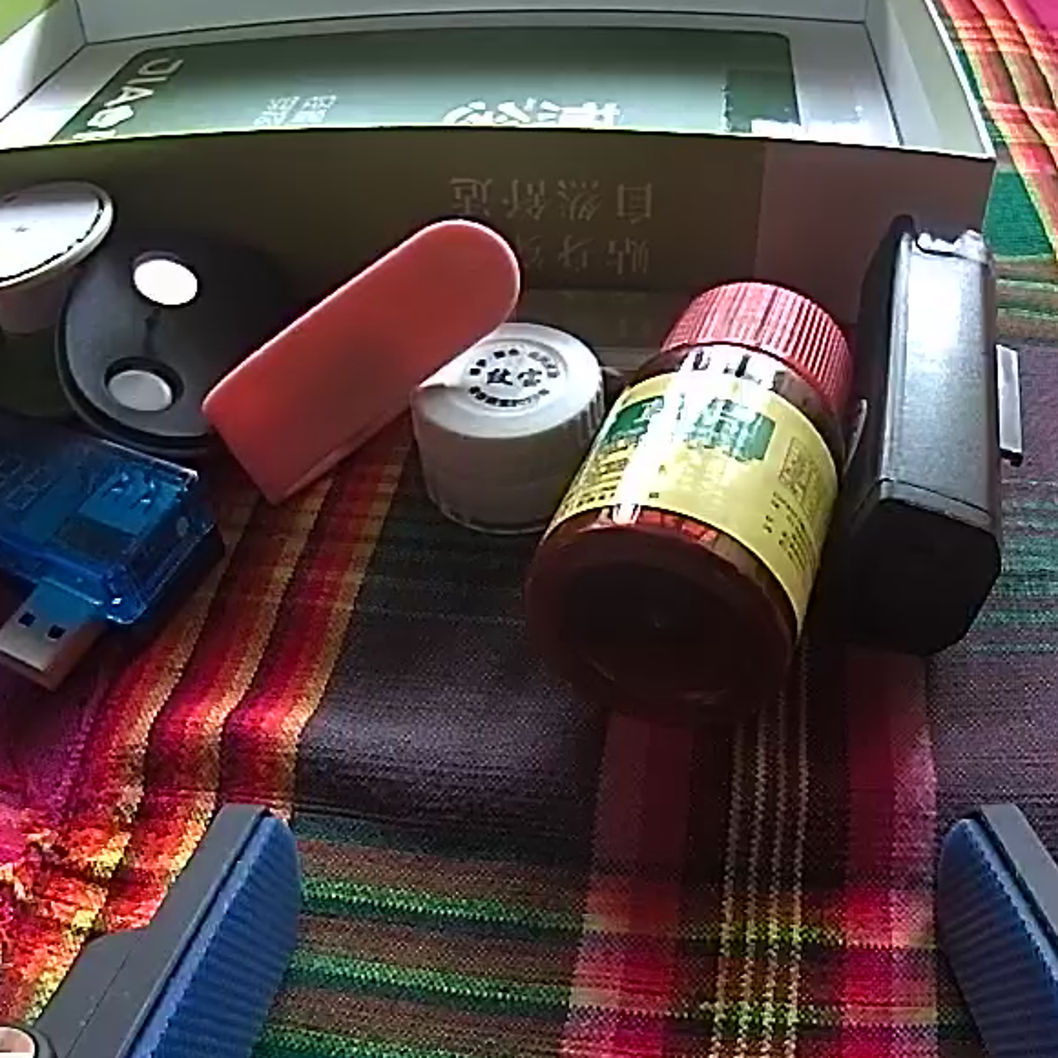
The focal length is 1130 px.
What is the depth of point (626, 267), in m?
0.184
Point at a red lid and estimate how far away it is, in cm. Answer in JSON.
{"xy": [767, 338], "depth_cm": 14.4}
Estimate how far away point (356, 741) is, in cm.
13.4
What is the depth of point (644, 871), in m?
0.124
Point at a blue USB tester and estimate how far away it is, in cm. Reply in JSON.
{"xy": [66, 513], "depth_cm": 14.5}
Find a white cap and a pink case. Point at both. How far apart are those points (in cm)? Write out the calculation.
White cap: at (509, 425), depth ~ 14.8 cm
Pink case: at (363, 358), depth ~ 15.0 cm
Difference in the image plane ~ 2.3 cm
Depth difference = 15.0 - 14.8 = 0.2 cm
Straight-line distance = sqrt(difference in the image plane**2 + depth difference**2) = sqrt(2.3**2 + 0.2**2) = 2.3 cm
